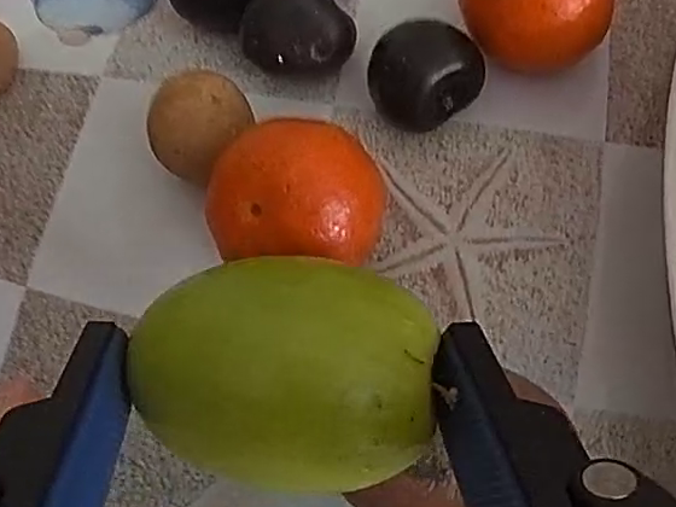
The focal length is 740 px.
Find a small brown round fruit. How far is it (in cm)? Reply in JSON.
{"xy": [194, 112], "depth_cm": 16.4}
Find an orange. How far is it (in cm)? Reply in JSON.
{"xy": [295, 188], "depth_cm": 14.4}
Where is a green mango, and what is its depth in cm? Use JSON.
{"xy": [289, 374], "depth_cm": 10.5}
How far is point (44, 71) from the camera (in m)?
0.21
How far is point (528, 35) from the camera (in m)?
0.15
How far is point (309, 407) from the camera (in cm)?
10.3
